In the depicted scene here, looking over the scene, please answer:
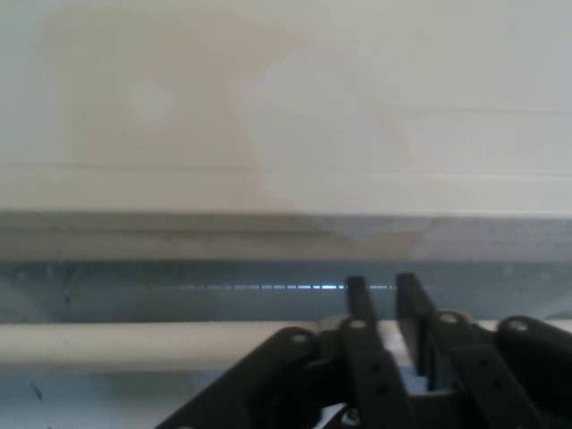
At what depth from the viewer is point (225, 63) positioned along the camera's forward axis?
246 mm

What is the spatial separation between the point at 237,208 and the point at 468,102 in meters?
0.12

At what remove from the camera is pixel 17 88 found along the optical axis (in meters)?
0.23

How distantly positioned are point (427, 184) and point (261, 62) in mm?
93

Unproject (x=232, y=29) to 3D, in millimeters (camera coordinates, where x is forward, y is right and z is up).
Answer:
(254, -25, 87)

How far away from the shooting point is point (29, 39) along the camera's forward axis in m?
0.24

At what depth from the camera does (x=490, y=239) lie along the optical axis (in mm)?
245

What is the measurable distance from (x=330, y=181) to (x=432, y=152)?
0.159ft

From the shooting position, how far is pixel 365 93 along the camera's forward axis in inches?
9.74

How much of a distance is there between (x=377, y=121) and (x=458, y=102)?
0.133 feet

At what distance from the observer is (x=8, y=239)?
0.23 m

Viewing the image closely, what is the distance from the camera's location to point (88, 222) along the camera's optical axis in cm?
22.0

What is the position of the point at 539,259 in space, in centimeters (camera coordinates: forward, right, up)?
(26.3, 12.2, -2.2)

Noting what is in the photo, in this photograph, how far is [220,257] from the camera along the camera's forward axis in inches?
9.66

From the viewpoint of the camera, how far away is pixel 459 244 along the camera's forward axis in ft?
0.81

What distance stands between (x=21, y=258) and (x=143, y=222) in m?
0.06

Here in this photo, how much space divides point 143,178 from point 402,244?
0.12 metres

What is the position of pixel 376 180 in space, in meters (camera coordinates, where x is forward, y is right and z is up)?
(0.231, 0.039, 0.014)
